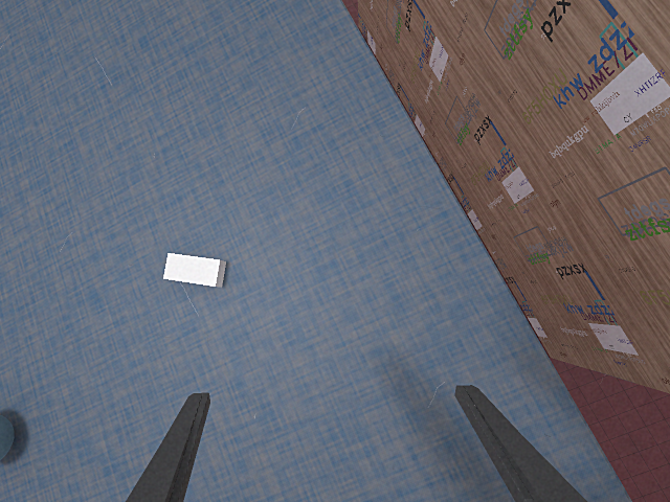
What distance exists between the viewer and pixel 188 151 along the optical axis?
30.1 cm

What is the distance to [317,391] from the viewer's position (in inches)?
10.41

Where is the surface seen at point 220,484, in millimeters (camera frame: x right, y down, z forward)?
(-86, 173, 261)

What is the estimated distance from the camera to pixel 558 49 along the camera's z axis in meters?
0.560

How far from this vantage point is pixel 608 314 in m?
0.759

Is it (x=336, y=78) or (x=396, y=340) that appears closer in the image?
(x=396, y=340)

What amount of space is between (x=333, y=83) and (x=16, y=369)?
1.197 ft

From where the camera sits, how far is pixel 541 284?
963 millimetres

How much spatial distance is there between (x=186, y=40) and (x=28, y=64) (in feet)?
0.562

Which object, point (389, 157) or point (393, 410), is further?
point (389, 157)

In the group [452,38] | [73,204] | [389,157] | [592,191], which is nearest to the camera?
[389,157]

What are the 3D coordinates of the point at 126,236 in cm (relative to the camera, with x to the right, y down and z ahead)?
(-18.1, -1.2, 29.5)

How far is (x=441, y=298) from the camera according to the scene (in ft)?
0.875

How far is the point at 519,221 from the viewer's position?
911 mm

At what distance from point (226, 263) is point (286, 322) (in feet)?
0.222

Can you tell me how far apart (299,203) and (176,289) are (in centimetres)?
12.2

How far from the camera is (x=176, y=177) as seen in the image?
11.77 inches
